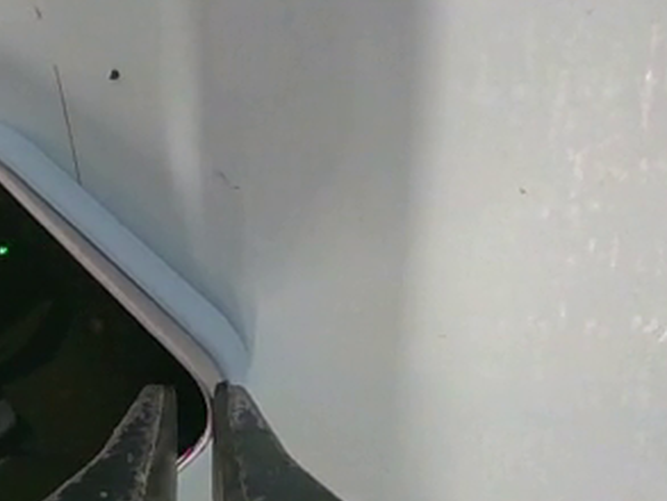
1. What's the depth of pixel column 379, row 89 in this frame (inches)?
Approx. 5.9 inches.
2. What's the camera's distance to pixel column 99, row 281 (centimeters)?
Approx. 15.3 centimeters.
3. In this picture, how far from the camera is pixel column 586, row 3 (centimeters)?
Approx. 14.3 centimeters.
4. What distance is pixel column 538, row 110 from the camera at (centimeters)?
Approx. 14.8 centimeters.
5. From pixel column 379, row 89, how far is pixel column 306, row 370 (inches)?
Approx. 2.1 inches.
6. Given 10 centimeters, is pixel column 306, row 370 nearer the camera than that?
No.
